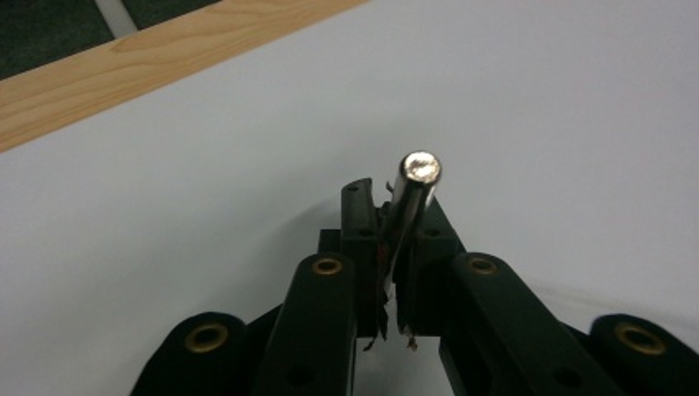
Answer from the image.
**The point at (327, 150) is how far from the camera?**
14.0 centimeters

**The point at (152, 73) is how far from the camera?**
17.8 centimeters

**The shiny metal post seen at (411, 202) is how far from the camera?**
7.1 centimeters

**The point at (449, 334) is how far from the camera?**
7.8 centimeters

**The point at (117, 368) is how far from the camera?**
10.1 centimeters

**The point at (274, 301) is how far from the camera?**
11.2 centimeters

